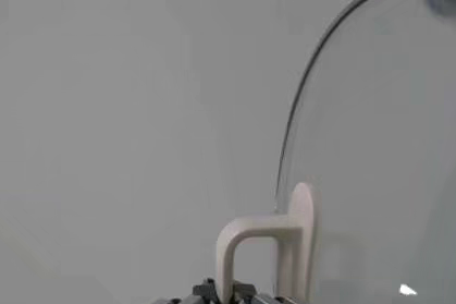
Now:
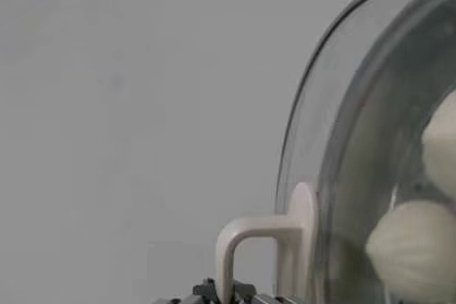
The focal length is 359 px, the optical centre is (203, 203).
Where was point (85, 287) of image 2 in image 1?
[163, 39]
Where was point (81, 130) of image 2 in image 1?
out of view
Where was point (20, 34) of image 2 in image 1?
out of view
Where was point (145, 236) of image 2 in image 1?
out of view
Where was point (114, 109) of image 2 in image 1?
out of view
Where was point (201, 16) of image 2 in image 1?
out of view
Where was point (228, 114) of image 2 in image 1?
out of view
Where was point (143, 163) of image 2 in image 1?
out of view
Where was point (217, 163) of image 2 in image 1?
out of view
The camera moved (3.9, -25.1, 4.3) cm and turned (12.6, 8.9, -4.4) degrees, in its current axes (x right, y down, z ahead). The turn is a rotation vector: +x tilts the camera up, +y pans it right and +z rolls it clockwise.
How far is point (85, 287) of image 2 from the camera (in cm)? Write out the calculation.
In image 1: (163, 39)
Lens distortion: small
Without the rotation = (163, 39) rotated by (-12.6, -8.9, 4.4) degrees = (119, 120)
Shift in y = 120 - 287 = -167 px
Pixels from centre = 120 - 203 = -83 px
Depth = (focal length * move down - pixels from centre * move ahead) / shift = (359 * (-25.1) - (-83) * 4.3) / (-167) = (-9010.9 - (-356.9)) / (-167) = -8654 / (-167) = 51.8 cm
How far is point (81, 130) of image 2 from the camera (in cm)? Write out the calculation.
In image 1: out of view, so can't triangulate
Depth: about 49.3 cm
